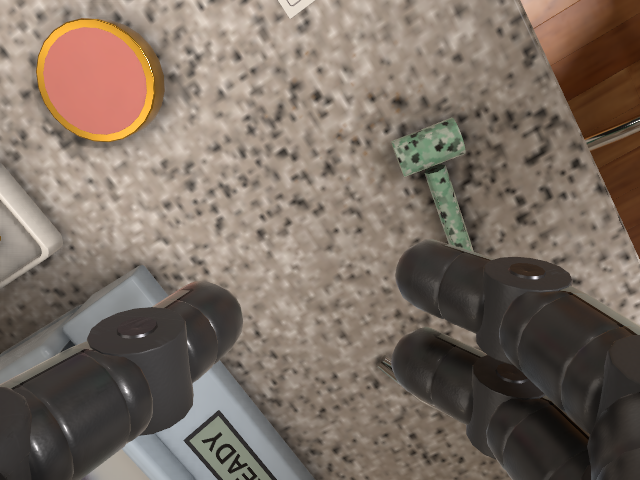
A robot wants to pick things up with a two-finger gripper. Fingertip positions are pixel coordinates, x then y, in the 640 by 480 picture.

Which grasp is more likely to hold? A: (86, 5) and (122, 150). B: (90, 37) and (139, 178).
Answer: A

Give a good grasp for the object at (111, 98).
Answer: [[83, 3], [126, 151]]

